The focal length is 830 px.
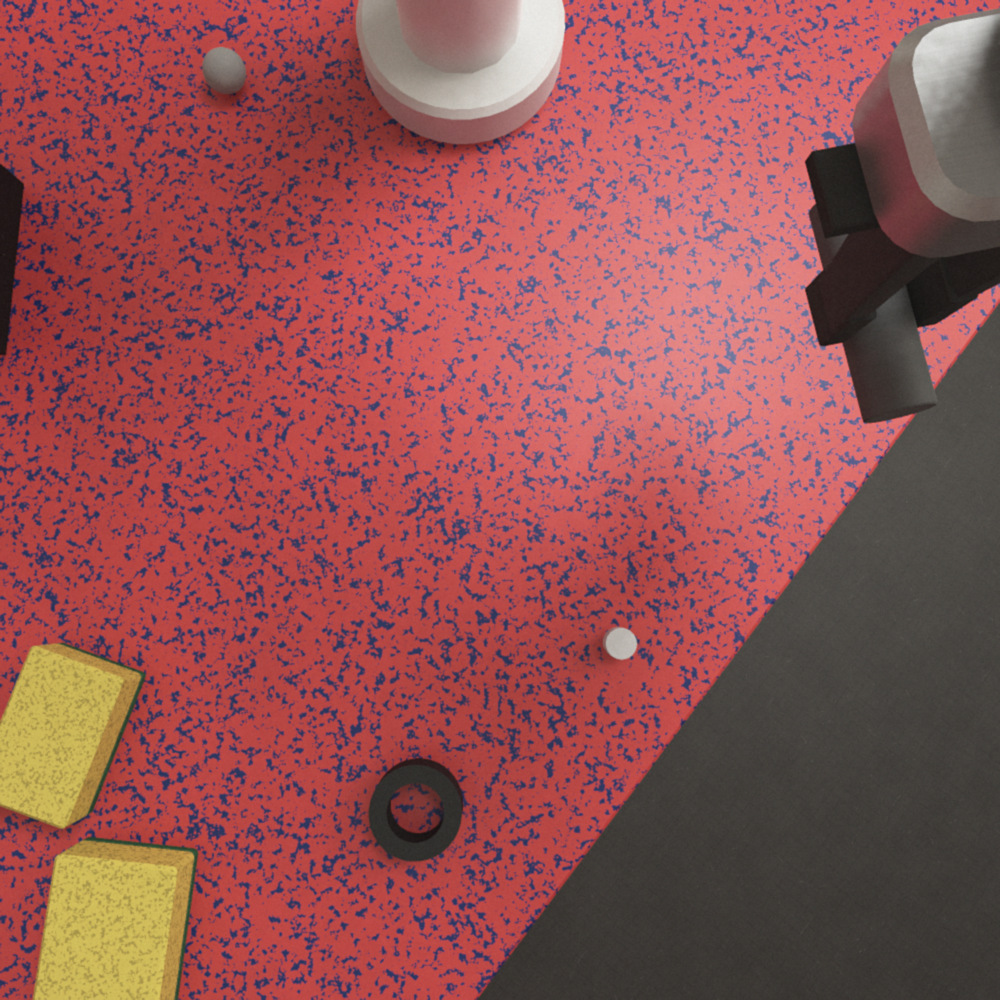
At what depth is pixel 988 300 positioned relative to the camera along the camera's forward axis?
513 millimetres

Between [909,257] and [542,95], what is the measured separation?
1.124ft

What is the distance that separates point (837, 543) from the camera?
1192 millimetres

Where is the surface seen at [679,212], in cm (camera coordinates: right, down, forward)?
(11.2, -18.0, 51.8)

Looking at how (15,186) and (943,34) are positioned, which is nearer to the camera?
(943,34)

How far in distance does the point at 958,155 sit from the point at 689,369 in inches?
12.96

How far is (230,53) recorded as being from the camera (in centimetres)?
50.3

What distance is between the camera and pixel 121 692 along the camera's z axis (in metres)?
0.46

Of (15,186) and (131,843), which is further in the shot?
(15,186)

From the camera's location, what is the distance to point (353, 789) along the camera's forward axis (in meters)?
0.48

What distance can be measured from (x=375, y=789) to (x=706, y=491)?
25.8 cm

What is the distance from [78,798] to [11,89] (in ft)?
1.43

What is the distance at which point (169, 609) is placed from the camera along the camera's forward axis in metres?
0.49

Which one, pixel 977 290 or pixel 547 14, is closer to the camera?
pixel 977 290

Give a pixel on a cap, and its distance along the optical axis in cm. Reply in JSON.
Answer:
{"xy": [619, 643], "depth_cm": 47.5}

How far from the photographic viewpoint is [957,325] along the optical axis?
51.1 centimetres

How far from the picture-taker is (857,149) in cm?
20.2

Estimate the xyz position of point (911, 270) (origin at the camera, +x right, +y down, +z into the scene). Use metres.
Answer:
(0.122, -0.068, 0.245)
